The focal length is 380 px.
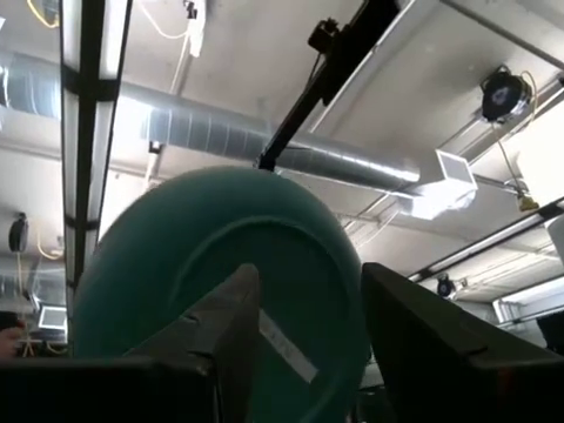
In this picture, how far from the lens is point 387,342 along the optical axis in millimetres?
87

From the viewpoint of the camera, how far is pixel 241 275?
0.10 metres

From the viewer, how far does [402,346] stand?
79 millimetres

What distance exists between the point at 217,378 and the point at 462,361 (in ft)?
0.12

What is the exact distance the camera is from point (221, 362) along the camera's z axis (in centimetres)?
6.1

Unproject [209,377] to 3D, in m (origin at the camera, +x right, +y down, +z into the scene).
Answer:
(-0.011, 0.024, 0.055)

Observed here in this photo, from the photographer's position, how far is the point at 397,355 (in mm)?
82

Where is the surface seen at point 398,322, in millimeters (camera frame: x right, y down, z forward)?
(25, 23, 80)

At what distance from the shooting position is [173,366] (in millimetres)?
42

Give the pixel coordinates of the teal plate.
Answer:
(225, 270)

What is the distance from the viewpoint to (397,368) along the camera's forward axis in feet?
0.27

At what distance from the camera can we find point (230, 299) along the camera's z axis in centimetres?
8.0
